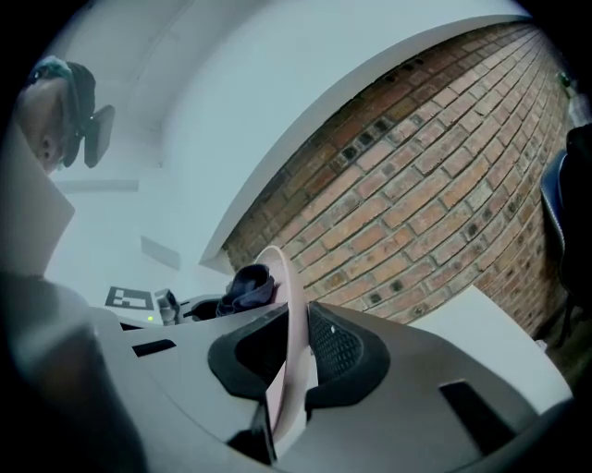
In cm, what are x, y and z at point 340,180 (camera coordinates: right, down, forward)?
(12.1, -16.8, 40.0)

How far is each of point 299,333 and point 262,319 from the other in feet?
0.106

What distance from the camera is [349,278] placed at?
1.392 ft

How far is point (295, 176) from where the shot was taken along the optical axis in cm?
46.3

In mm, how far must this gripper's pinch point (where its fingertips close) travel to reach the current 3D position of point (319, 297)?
414

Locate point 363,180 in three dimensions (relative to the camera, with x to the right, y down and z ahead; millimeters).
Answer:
(183, -161, 371)

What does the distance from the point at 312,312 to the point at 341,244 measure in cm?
35.2

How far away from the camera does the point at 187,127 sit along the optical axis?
50.2 cm

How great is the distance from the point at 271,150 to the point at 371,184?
0.955 ft

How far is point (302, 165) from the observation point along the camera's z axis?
0.446m

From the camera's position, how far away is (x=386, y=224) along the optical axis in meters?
0.359

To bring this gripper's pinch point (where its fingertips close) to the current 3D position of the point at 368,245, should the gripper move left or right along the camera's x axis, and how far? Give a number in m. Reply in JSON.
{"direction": "right", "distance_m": 0.206}

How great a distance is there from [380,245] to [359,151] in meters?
0.283

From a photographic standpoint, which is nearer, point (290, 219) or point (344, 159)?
point (344, 159)

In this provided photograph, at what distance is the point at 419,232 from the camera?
1.046 feet

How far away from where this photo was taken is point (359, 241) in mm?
399

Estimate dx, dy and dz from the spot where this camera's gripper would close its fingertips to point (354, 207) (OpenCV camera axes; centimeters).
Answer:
(16.6, -13.7, 28.7)

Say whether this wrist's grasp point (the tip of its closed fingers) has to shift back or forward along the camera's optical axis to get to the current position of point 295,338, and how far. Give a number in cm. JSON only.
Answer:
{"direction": "back", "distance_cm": 1.9}

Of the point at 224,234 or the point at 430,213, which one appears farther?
the point at 224,234

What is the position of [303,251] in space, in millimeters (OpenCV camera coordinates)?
(11, 55, 487)

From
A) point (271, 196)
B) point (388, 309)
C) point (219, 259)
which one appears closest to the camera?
point (388, 309)

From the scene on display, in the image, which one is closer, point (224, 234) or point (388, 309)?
point (388, 309)

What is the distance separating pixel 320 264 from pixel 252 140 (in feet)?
1.429

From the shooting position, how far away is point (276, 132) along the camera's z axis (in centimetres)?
30.8

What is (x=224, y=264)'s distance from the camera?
0.657 metres

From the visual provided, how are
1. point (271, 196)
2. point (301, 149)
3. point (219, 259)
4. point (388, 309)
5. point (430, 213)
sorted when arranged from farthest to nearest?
point (219, 259) → point (271, 196) → point (301, 149) → point (388, 309) → point (430, 213)

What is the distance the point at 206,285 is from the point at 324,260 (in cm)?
54.2
